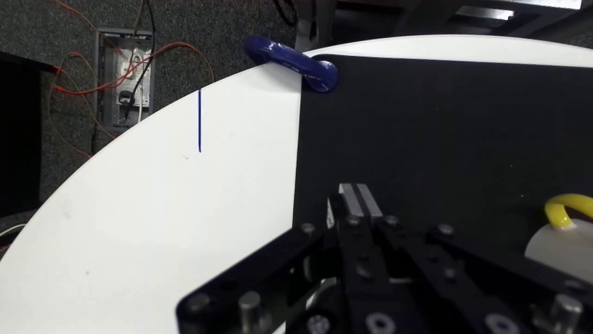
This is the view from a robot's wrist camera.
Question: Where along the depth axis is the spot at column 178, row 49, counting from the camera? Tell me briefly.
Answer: That's 1.052 m.

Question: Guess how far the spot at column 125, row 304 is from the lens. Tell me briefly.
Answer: It's roughly 0.381 m from the lens.

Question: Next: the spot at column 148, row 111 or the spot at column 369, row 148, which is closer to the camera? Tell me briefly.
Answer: The spot at column 369, row 148, I think.

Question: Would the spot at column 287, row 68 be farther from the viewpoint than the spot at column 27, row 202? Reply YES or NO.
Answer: NO

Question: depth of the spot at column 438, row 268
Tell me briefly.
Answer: About 0.097 m from the camera.

